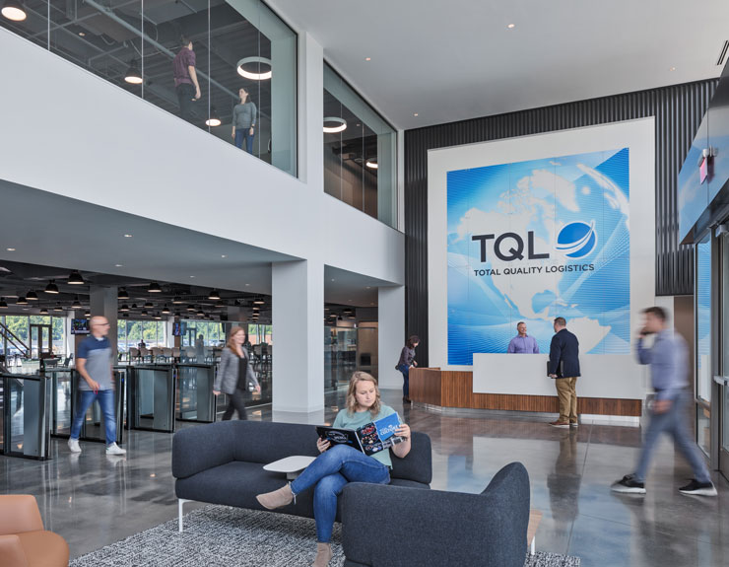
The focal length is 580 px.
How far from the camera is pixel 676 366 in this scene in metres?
4.98

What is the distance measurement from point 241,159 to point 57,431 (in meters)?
4.69

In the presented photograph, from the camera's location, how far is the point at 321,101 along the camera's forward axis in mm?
11352

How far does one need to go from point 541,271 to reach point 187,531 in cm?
972

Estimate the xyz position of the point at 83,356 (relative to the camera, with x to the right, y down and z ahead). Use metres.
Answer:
(-3.33, 0.86, 6.81)

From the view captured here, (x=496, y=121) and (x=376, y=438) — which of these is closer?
(x=376, y=438)

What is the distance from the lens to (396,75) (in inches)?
495

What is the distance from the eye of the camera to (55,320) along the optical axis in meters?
35.2

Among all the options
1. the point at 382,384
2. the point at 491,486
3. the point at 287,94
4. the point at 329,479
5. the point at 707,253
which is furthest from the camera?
the point at 382,384

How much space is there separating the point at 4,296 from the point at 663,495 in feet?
80.7

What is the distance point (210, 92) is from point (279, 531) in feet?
21.5

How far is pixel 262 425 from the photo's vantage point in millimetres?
4492

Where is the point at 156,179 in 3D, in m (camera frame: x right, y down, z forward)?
(-2.56, -1.27, 7.06)

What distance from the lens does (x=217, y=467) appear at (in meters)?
4.27

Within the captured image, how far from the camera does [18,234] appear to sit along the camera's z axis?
8.27m

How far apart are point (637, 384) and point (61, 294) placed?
62.5 ft

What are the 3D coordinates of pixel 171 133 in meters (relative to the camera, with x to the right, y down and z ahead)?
(-2.46, -1.91, 7.34)

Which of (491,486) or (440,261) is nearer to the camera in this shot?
(491,486)

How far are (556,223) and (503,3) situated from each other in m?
4.51

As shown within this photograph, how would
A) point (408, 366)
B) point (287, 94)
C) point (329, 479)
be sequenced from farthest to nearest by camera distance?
point (408, 366) > point (287, 94) > point (329, 479)

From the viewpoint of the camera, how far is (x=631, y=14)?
1009cm

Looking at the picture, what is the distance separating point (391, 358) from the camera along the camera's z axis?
49.8ft

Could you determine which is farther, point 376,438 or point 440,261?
point 440,261
